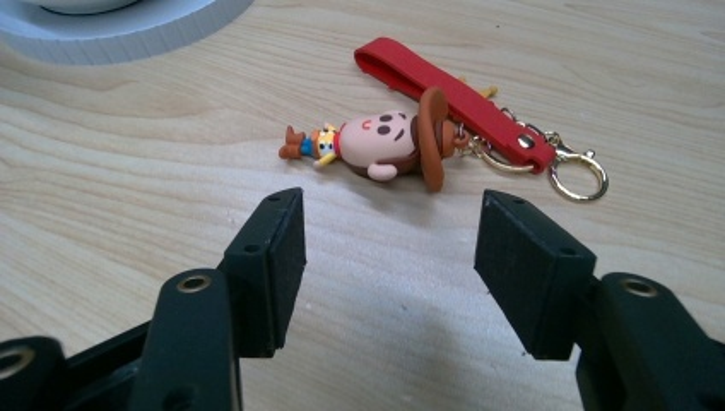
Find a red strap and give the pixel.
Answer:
(448, 91)

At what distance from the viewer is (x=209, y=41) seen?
0.210 meters

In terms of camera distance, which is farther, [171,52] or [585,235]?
[171,52]

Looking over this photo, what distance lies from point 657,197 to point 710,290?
39 mm

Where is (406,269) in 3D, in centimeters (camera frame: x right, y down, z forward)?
(1.7, 2.3, 13.6)

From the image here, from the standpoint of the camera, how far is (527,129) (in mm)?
162

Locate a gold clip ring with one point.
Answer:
[578,175]

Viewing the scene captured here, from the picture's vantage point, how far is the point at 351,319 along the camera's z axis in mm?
127

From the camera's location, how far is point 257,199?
153mm

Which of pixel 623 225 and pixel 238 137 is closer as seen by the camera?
pixel 623 225

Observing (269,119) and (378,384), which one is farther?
(269,119)

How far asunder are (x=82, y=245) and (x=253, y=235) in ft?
0.355

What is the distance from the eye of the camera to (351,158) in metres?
0.148

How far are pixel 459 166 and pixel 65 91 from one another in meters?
0.200

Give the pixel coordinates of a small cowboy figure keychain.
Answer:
(383, 146)

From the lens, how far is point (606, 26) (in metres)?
0.218

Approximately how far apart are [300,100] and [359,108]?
1.20 inches

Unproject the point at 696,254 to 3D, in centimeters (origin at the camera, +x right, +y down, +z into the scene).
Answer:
(12.7, 1.8, 13.9)

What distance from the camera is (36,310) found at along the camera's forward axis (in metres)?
0.129

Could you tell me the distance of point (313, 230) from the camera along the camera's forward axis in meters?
0.145
